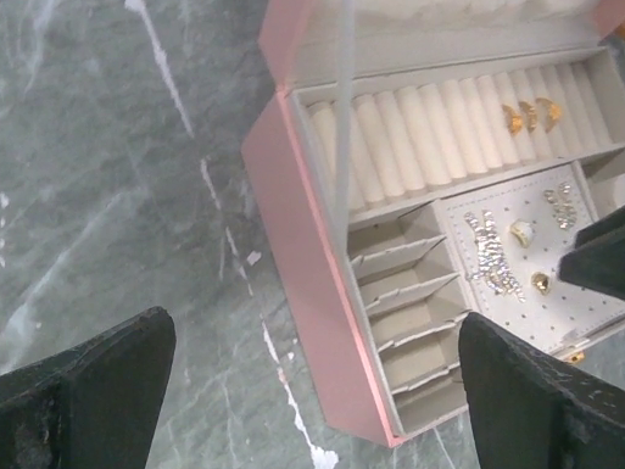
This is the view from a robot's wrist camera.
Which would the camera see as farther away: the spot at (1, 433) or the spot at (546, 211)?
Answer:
spot at (546, 211)
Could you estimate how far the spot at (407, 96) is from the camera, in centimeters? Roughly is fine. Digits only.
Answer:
28
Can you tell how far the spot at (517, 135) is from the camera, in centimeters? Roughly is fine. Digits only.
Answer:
31
